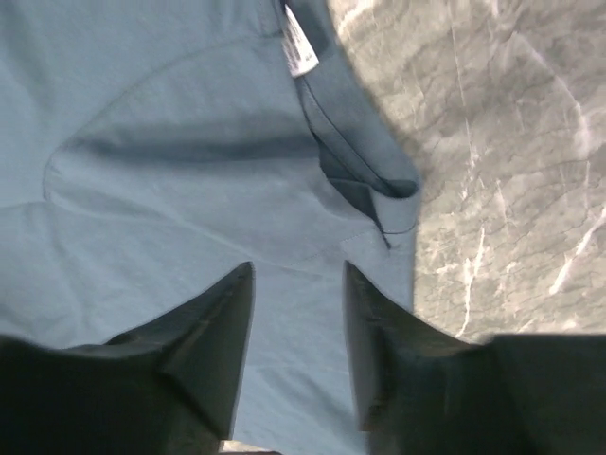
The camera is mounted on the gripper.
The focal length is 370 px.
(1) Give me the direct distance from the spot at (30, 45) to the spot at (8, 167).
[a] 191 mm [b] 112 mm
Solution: b
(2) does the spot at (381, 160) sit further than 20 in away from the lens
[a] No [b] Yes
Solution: a
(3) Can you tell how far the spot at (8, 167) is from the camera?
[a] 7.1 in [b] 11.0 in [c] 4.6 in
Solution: b
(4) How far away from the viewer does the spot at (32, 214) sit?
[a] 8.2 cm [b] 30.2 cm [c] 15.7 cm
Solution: b
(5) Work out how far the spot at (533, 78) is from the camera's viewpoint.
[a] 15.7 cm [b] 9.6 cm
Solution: a
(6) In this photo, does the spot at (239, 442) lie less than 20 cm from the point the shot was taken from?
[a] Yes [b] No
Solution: b
